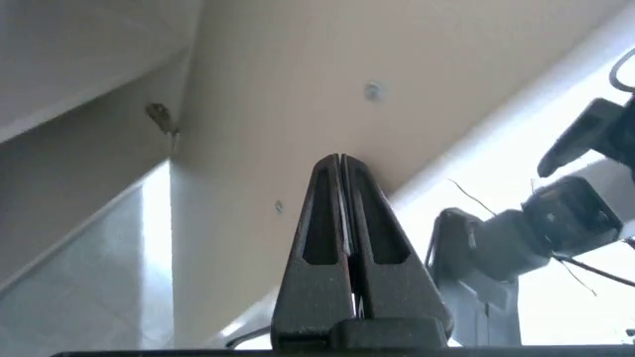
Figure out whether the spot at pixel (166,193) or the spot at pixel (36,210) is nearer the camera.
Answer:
the spot at pixel (36,210)
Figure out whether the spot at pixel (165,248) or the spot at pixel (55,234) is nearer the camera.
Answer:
the spot at pixel (55,234)
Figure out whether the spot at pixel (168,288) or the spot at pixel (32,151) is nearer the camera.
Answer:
the spot at pixel (32,151)
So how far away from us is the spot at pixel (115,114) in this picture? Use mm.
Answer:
605 millimeters
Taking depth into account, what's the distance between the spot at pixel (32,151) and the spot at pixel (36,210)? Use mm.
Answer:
110 millimeters
